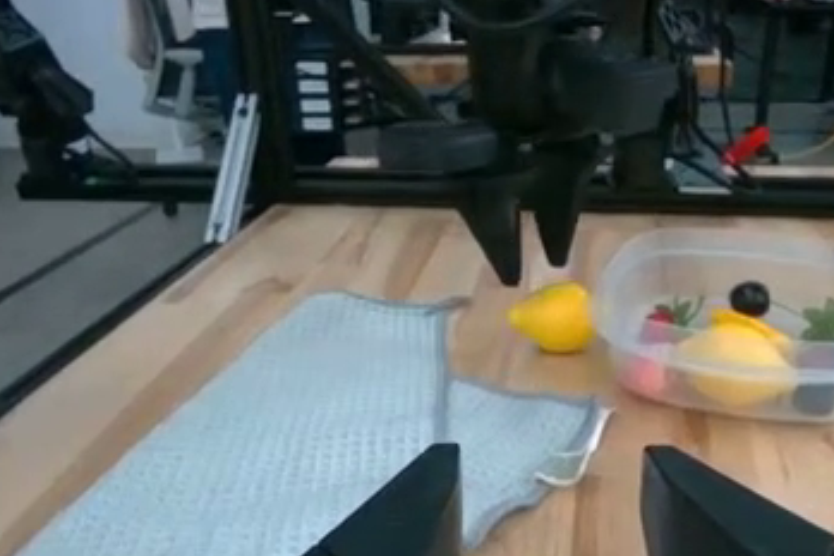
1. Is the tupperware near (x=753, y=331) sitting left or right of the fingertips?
Right
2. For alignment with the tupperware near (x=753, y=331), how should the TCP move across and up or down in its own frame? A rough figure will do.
12 centimetres right, 8 centimetres down
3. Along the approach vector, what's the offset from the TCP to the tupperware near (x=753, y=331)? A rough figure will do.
28 centimetres
